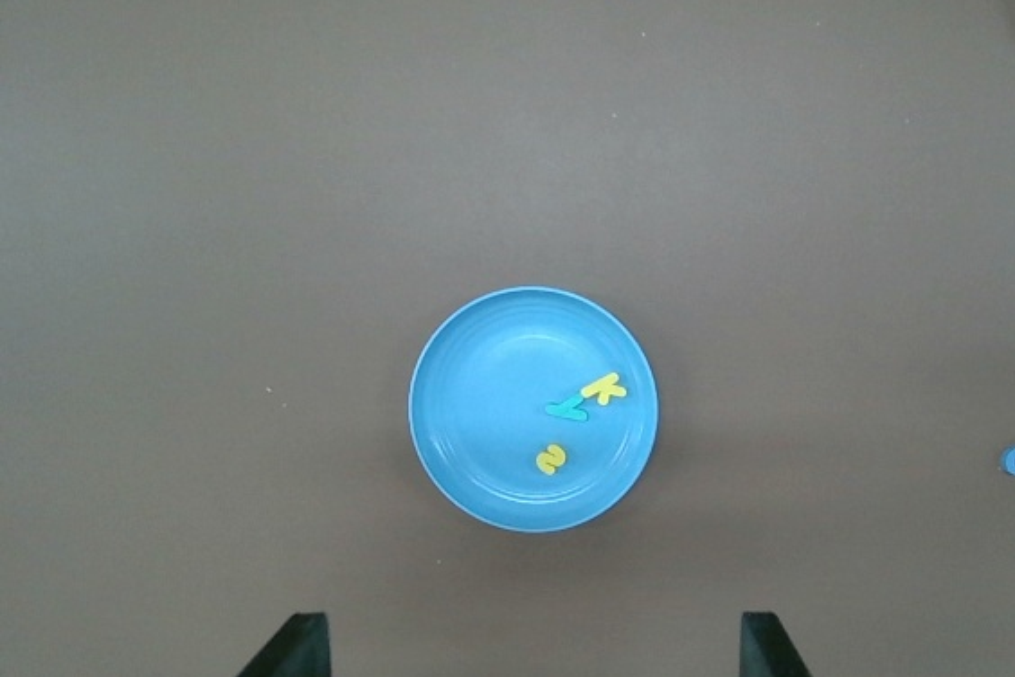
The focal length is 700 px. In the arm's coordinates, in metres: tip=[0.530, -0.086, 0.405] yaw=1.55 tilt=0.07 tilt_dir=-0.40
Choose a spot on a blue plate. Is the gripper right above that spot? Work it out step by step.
Blue plate: at (517, 352)
Spot straight below the gripper: (581, 366)
Error right in the picture ≈ -0.051 m
Error up in the picture ≈ 0.013 m
Picture right, in the arm's axes = (cos(yaw), sin(yaw)) = (cos(1.55), sin(1.55)) = (0.021, 1.000)
Picture up, in the arm's axes = (-sin(yaw), cos(yaw)) = (-1.000, 0.021)
Move = error right × picture right + error up × picture up = -0.051 × (0.021, 1.000) + 0.013 × (-1.000, 0.021) = (-0.014, -0.051) m
Goal = tip + move = (0.530, -0.086) + (-0.014, -0.051) = (0.516, -0.137) m
Distance to move = √((-0.014)² + (-0.051)²) = 0.053 m
Lined up (within 0.02 m)? 0.053 ≥ 0.02, so no
